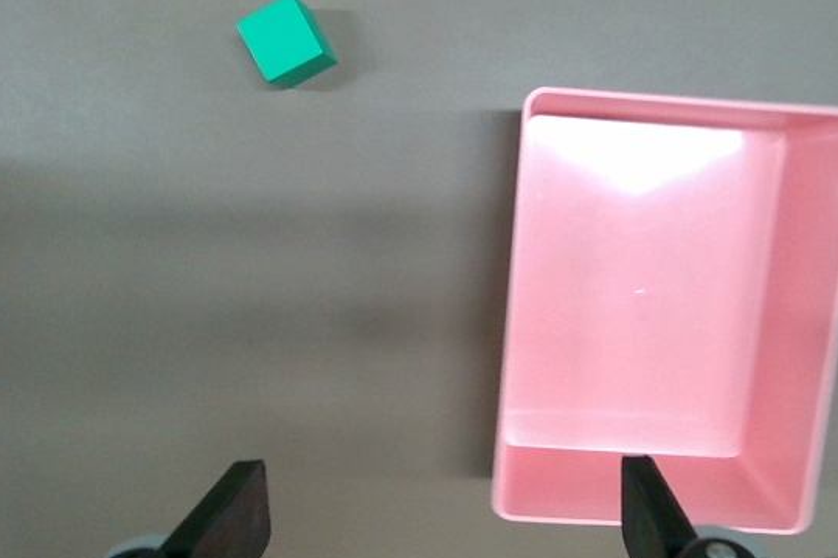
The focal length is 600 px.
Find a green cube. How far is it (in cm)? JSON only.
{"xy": [286, 42], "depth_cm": 44.8}
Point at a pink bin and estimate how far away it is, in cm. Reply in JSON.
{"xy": [683, 104], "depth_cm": 41.0}
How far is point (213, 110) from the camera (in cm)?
49.9
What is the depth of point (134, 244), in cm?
51.8
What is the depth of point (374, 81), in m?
0.496
